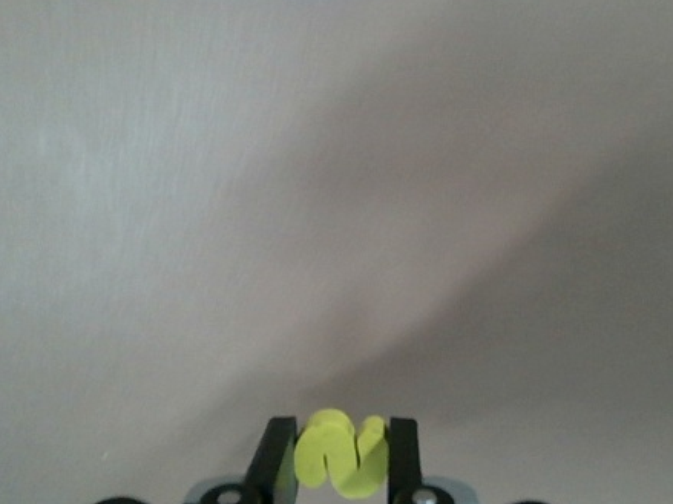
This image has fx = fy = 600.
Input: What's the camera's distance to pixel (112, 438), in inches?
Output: The camera is 7.5 inches from pixel (112, 438).
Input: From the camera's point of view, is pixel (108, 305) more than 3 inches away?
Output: Yes
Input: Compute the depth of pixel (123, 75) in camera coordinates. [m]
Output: Pixel (123, 75) sits about 0.171 meters away.
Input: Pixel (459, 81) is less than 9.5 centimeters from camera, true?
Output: No
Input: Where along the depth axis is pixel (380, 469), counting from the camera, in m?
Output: About 0.150 meters from the camera.
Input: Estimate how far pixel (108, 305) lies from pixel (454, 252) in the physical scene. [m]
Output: Roughly 0.105 meters.
